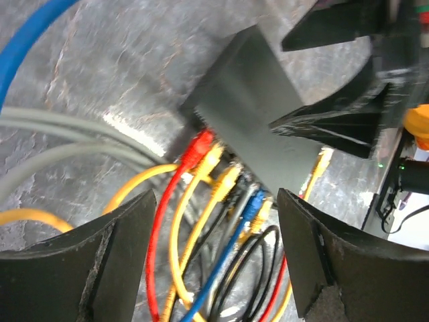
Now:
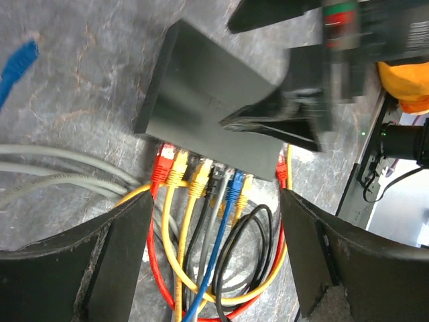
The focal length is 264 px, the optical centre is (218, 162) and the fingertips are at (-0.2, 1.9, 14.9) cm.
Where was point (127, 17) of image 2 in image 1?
[207, 33]
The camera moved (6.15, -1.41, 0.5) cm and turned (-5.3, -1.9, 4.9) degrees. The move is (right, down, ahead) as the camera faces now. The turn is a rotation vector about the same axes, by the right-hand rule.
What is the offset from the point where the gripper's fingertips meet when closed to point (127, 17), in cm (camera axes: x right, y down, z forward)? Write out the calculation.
Match in image 1: (207, 33)
Lens distortion: small
Without the rotation = (207, 33) rotated by (5.3, 1.9, -4.9) degrees = (203, 3)
Disparity in x = 203 - 127 = 76 px
Pixels from centre = 203 - 218 = -15 px
Depth = (focal length · move right - pixels from centre · move ahead) / disparity = (264 · 6.15 - (-15) · 0.5) / 76 = (1623.6 - (-7.5)) / 76 = 1631.1 / 76 = 21.5 cm
Right of the camera ≈ -7.5 cm
Down from the camera ≈ -12.0 cm
From the fingertips = (right, down, depth) - fingertips = (-7.5, -12.0, 21.5) - (-0.2, 1.9, 14.9) = (-7.3, -13.9, 6.6) cm
Would closing now pinch that exact spot? no
